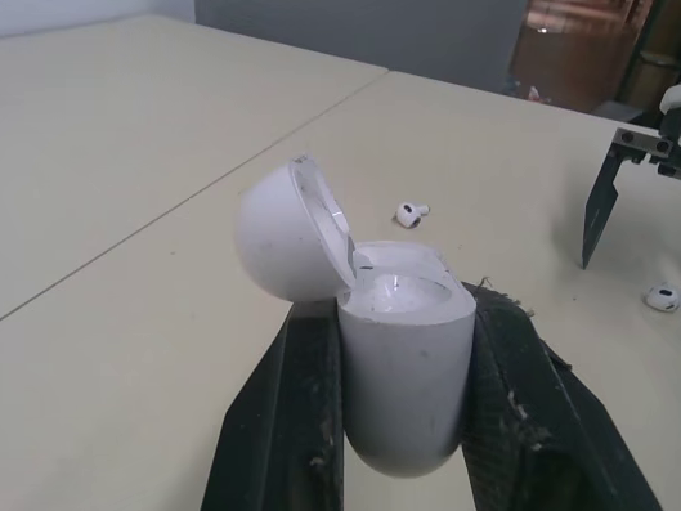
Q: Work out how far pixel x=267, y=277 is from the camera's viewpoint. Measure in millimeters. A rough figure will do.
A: Roughly 77 millimetres
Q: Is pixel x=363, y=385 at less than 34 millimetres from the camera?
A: No
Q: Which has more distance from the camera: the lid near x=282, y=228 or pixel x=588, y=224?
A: Pixel x=588, y=224
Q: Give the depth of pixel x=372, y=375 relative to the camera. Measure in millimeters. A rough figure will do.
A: Roughly 71 millimetres
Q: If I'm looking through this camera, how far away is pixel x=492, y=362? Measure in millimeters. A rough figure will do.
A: Roughly 66 millimetres
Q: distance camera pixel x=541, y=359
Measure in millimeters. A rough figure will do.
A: Roughly 65 millimetres
